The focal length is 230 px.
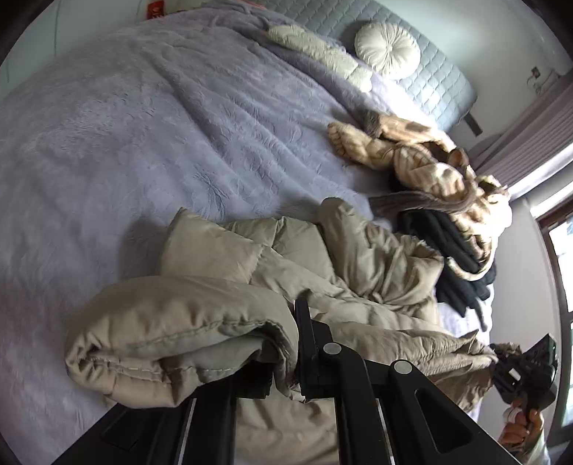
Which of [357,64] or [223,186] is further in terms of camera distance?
[357,64]

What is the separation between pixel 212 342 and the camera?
6.3cm

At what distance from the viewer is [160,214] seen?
0.881 feet

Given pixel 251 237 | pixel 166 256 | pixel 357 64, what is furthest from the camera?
pixel 357 64

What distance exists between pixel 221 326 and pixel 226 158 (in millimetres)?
338

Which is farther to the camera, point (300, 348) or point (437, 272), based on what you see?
point (437, 272)

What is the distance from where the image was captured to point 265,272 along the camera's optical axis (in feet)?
0.785

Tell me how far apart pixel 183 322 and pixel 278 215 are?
0.292 metres

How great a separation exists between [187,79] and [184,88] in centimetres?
4.7

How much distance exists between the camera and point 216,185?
0.325 metres

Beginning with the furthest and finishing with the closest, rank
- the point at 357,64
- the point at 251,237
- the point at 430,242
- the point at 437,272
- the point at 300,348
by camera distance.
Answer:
the point at 357,64
the point at 430,242
the point at 437,272
the point at 251,237
the point at 300,348

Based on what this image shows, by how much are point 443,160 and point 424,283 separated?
1.480 feet

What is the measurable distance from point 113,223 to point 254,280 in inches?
7.81

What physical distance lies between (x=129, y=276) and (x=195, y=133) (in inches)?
10.31

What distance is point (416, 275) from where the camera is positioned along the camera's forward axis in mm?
319

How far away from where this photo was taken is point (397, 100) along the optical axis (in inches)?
38.66

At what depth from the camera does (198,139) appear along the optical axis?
13.72 inches

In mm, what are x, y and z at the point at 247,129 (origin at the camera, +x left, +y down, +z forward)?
(75, -198, 402)

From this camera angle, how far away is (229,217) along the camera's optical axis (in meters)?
0.312

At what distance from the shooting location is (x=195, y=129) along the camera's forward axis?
355 millimetres

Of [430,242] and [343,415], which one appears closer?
[343,415]

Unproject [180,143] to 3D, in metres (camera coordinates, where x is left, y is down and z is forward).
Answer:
(0.175, -0.150, 0.329)

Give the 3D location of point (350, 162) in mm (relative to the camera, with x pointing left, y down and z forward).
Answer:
(-153, -169, 513)
